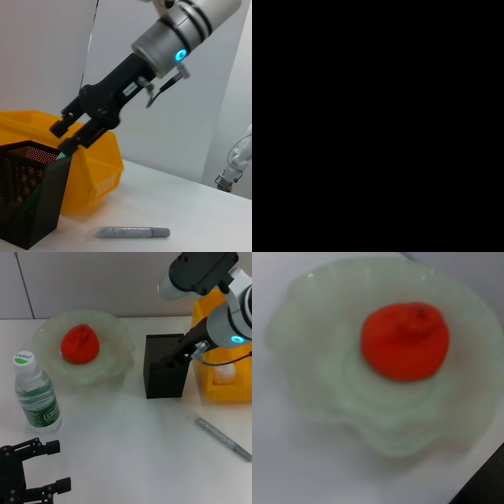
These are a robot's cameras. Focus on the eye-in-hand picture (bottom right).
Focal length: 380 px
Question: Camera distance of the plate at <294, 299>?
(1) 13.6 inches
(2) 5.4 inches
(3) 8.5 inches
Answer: (1) 13.6 inches

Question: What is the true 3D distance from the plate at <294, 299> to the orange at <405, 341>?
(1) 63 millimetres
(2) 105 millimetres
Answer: (2) 105 millimetres

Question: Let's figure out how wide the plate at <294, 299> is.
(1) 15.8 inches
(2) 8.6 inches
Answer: (2) 8.6 inches

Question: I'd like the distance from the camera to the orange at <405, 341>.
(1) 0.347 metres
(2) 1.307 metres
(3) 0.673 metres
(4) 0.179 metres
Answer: (1) 0.347 metres

